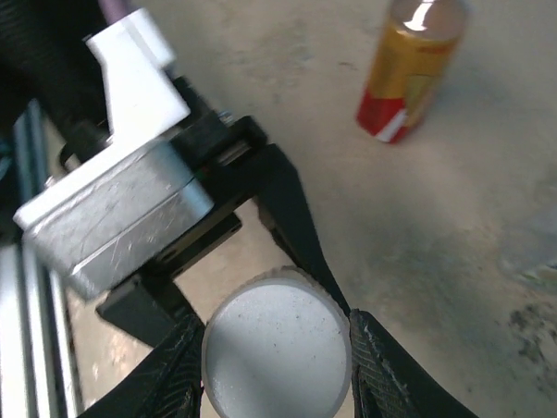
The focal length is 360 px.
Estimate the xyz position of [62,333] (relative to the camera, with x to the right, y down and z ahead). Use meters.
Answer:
(-0.199, 0.115, 0.328)

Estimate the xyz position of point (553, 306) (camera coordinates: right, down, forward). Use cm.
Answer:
(25.2, 8.9, 33.3)

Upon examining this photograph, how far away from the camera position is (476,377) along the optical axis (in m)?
0.310

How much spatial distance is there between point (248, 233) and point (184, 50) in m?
0.266

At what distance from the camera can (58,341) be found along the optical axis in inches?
12.83

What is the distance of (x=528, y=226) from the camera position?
36.4 cm

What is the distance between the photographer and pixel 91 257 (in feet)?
0.282

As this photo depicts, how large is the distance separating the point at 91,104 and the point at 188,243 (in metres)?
0.078

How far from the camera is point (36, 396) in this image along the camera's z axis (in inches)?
12.04

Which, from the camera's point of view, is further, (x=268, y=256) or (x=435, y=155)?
(x=435, y=155)

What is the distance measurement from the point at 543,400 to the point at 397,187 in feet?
0.724

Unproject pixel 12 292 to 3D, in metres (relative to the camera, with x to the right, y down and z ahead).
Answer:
(-0.256, 0.081, 0.341)

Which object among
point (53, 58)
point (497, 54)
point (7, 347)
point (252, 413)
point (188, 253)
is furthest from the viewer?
point (497, 54)

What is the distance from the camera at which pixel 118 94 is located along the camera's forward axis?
9.2 centimetres

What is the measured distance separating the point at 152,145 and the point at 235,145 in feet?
0.244

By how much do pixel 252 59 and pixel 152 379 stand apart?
0.449 metres

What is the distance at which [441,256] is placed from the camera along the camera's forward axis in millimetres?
352

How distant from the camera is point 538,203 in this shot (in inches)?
14.70

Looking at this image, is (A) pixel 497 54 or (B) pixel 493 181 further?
(A) pixel 497 54

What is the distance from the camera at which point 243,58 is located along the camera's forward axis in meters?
0.455

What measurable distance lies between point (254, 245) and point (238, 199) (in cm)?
20.4

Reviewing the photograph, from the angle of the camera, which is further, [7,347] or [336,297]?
[7,347]

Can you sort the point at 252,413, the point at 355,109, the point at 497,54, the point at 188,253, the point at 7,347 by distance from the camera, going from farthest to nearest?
the point at 497,54 → the point at 355,109 → the point at 7,347 → the point at 188,253 → the point at 252,413
